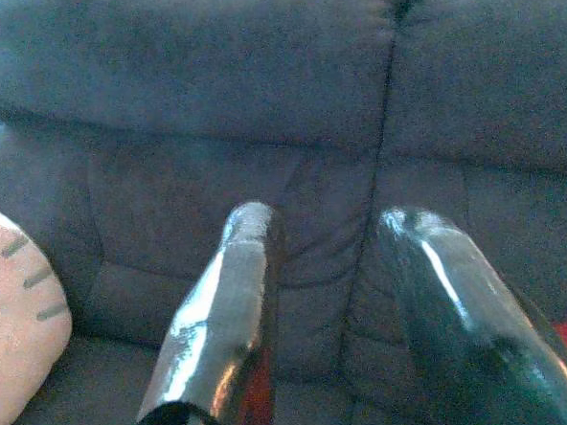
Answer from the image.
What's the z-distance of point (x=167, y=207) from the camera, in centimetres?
50.1
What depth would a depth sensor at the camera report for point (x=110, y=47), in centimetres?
47.3
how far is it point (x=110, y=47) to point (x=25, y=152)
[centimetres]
21.6
